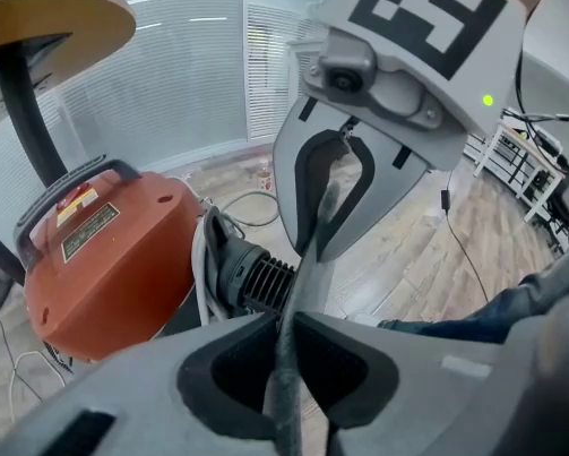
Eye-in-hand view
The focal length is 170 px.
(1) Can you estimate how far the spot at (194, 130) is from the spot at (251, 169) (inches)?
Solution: ~18.6 in.
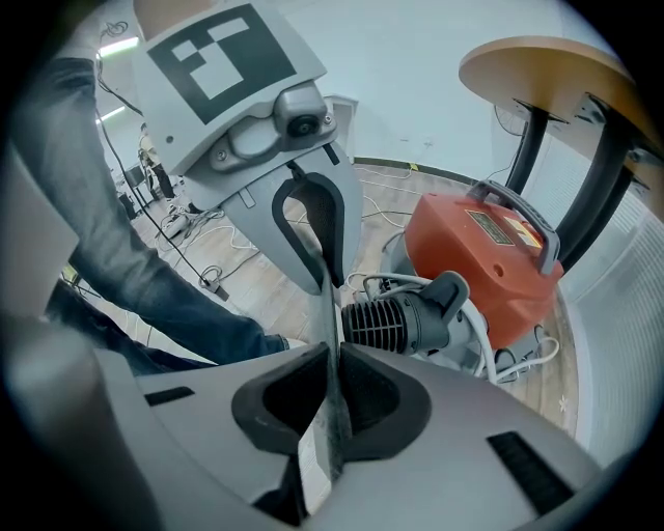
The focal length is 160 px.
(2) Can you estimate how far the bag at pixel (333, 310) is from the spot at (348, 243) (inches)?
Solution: ~2.2 in.
